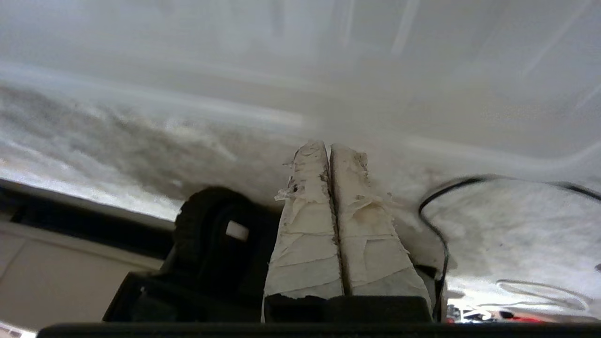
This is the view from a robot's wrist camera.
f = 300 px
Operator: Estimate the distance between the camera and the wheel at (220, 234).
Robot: Approximately 468 mm.
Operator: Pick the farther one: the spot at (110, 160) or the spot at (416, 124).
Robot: That's the spot at (110, 160).
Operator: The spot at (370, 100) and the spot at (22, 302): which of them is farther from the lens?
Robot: Looks like the spot at (22, 302).
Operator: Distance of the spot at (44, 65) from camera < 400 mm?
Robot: yes
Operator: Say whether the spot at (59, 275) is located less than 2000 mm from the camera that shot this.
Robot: yes
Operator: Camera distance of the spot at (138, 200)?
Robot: Roughly 703 mm from the viewpoint.
